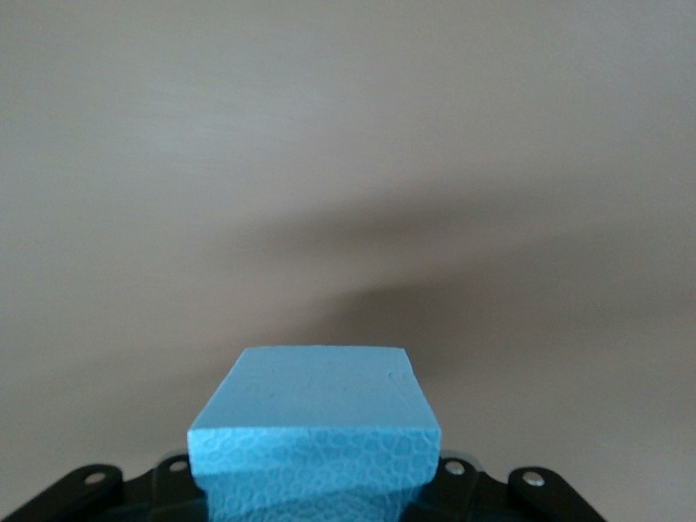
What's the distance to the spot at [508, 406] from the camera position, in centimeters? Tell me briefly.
Close to 32 centimeters.
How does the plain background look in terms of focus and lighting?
The background is a smooth, blurry grey with soft, dark shadows across it.
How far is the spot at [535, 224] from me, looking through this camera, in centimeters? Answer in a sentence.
It's about 29 centimeters away.
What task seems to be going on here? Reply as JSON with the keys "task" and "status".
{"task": "holding or moving a blue foam-like block with a gripper", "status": "the block appears to be between the gripper's fingers"}
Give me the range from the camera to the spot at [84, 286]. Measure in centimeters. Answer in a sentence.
The spot at [84, 286] sits about 27 centimeters away.
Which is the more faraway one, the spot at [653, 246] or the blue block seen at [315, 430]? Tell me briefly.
Farther: the spot at [653, 246]
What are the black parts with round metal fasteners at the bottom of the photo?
Parts of the gripper
